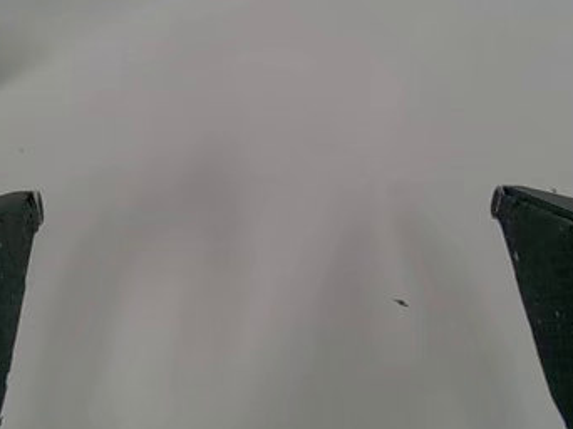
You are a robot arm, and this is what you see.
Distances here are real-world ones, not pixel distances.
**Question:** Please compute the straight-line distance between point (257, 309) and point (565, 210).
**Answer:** Around 10 centimetres.

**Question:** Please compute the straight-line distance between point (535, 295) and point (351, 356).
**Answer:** Around 7 centimetres.

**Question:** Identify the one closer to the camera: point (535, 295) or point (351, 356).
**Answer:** Point (535, 295).

